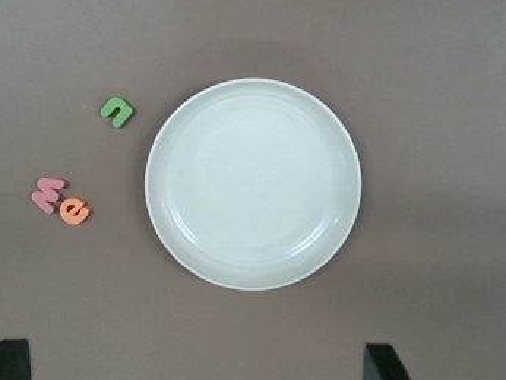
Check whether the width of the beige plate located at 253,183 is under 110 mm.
Nope
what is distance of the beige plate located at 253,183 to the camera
0.537 m
